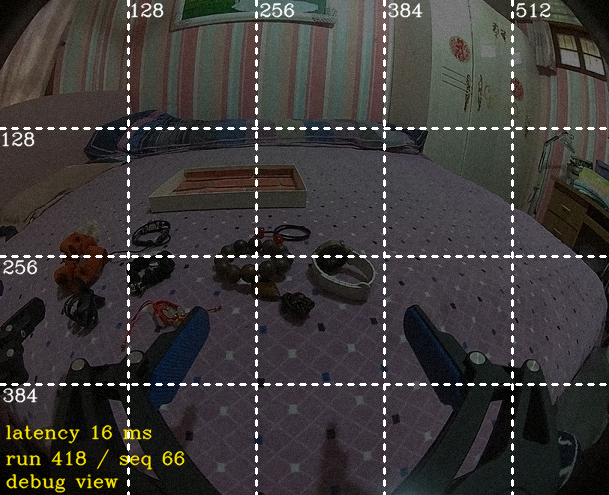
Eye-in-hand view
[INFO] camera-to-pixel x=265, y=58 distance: 1.415 meters
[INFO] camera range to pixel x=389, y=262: 0.307 meters
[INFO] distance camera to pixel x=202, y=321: 0.104 meters
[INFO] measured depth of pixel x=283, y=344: 0.192 meters
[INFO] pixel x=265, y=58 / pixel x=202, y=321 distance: 2.000 meters
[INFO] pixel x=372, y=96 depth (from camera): 1.667 meters
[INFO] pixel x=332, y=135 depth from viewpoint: 1.238 meters
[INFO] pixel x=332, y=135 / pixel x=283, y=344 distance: 1.271 meters
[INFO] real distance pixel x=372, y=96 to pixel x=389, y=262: 1.915 meters
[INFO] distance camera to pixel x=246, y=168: 0.634 meters
